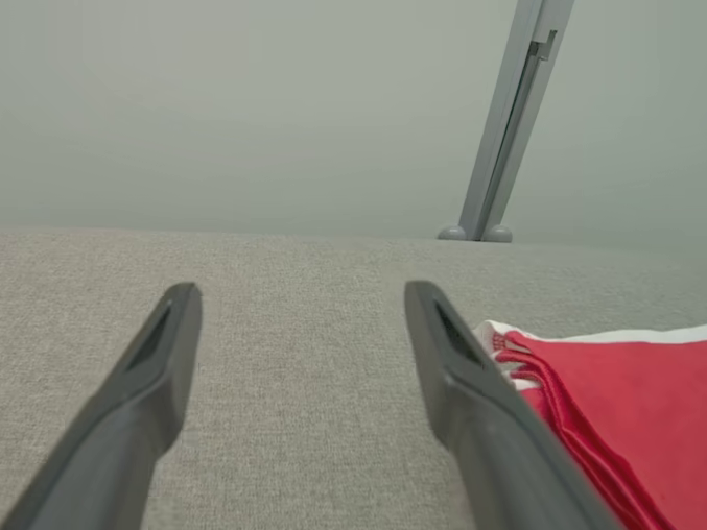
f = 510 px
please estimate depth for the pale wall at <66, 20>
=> 53.3 cm.
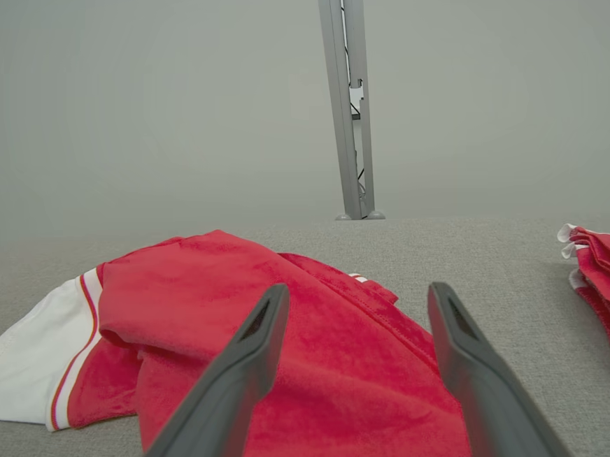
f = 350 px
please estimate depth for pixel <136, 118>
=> 76.8 cm.
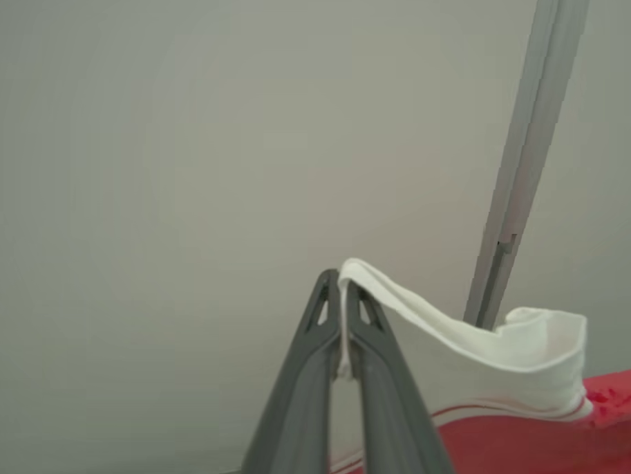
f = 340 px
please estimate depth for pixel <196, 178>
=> 34.0 cm.
